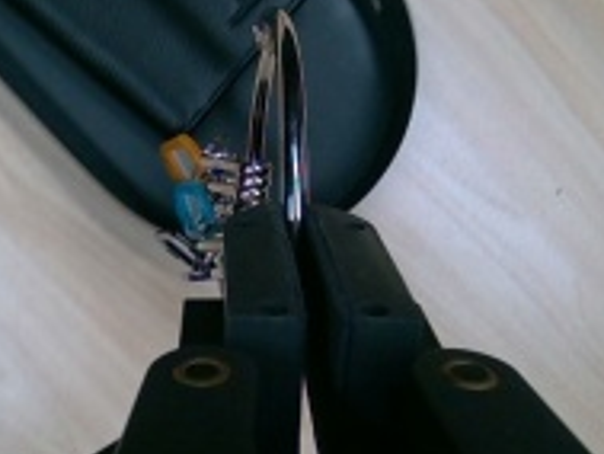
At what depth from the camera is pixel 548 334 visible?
35.3cm

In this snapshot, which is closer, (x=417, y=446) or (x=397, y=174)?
(x=417, y=446)

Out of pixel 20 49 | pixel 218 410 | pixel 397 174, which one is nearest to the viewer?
pixel 218 410

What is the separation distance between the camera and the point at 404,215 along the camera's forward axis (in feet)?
1.105

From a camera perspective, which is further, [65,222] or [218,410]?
[65,222]

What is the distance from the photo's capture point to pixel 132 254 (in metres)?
0.312

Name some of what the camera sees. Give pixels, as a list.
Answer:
- key ring (286,116)

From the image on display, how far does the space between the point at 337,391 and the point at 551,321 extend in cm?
29.8

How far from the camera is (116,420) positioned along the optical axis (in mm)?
313

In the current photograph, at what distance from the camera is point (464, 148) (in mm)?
342

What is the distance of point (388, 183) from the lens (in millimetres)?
335

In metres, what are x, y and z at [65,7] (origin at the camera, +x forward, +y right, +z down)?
(0.285, -0.100, -0.092)

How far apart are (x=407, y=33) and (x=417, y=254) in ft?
0.337

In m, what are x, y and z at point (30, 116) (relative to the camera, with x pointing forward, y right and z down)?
(0.301, -0.122, -0.049)

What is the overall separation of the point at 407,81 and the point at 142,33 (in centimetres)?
11.5

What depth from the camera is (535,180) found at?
34.9 centimetres

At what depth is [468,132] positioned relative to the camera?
13.46 inches

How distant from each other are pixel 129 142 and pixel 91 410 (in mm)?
124
